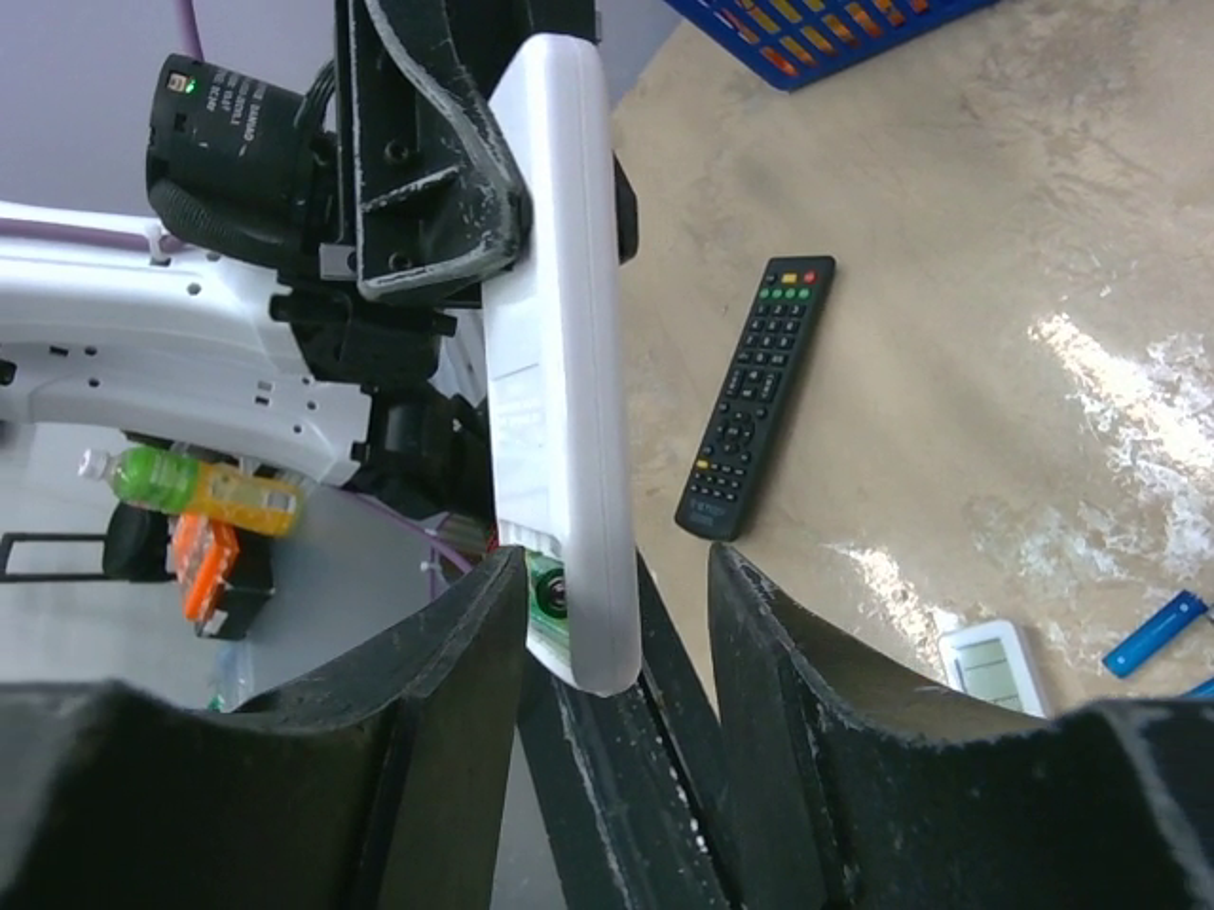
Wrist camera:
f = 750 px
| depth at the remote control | 44.7 cm. |
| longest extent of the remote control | 18.2 cm. |
